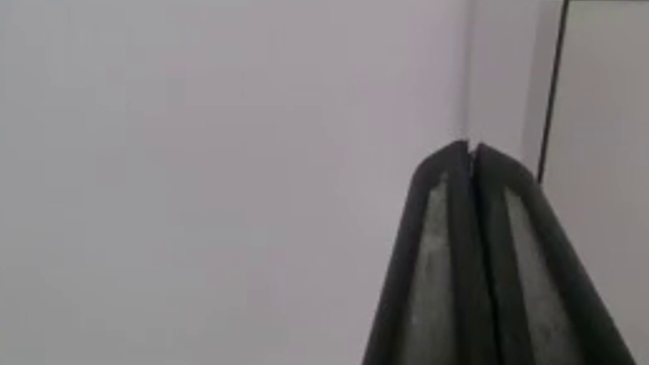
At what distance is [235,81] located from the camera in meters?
0.582

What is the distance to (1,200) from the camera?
665mm

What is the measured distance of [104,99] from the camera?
60.0 cm

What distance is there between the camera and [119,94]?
0.598 m

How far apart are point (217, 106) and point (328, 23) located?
0.348 feet

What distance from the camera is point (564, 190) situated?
316 mm

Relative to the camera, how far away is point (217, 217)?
661 mm

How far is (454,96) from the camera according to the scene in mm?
572

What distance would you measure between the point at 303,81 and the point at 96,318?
0.320 meters

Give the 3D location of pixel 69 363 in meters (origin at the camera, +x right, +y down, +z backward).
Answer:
(-0.242, 0.173, -0.792)

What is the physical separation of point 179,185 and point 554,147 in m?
0.395

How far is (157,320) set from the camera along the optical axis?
746mm

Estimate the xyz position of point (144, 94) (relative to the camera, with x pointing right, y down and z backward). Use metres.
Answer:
(-0.128, -0.062, -0.596)

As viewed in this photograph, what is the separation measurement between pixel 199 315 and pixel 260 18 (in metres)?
0.302

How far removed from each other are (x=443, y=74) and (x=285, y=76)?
11.0cm

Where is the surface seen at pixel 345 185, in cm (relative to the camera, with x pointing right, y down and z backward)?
(1.6, 0.2, -63.0)

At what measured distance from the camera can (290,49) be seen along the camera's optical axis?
0.563 m

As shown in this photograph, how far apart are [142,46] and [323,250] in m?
0.219
